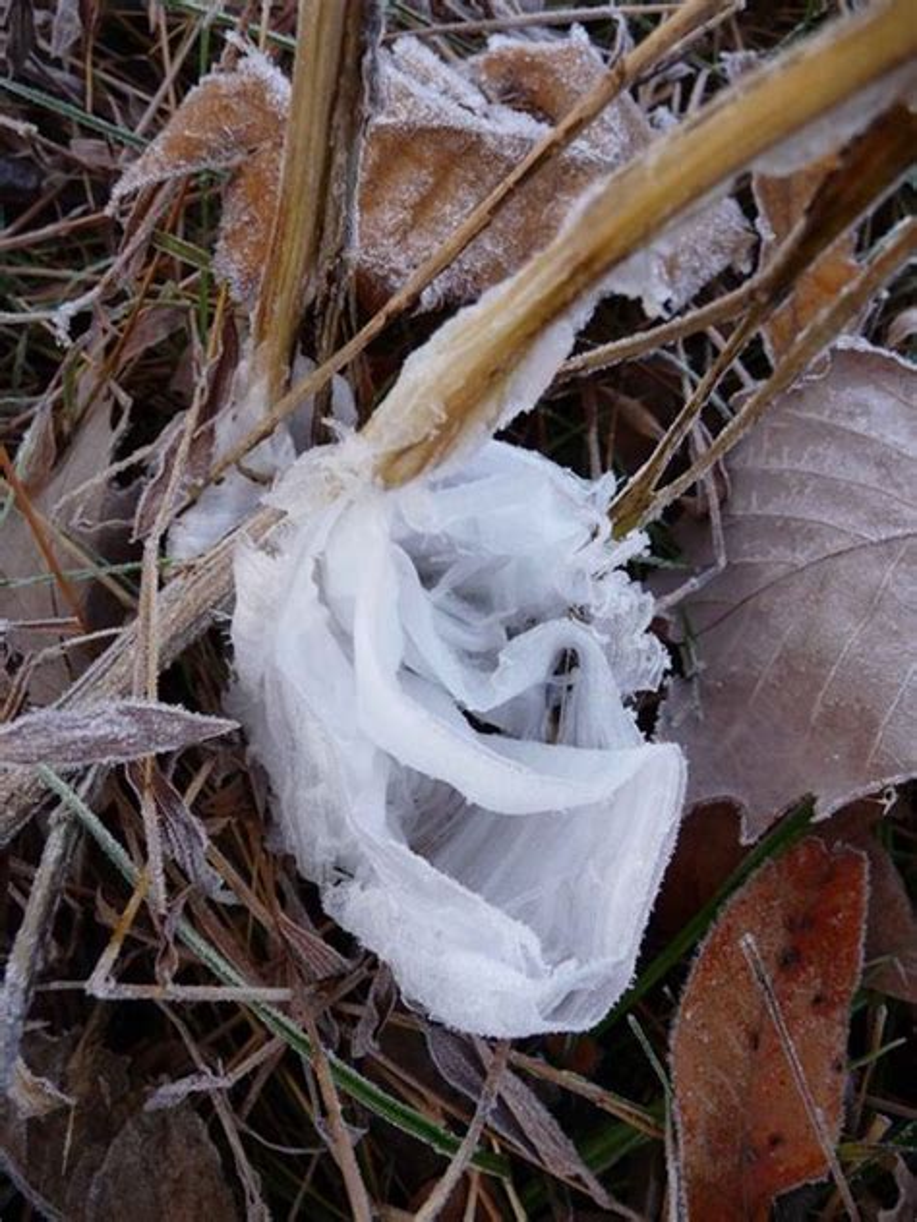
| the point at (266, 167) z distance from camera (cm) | 32.4 |
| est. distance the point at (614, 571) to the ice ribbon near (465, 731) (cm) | 3.7 |
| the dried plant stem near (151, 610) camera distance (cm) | 29.4 |
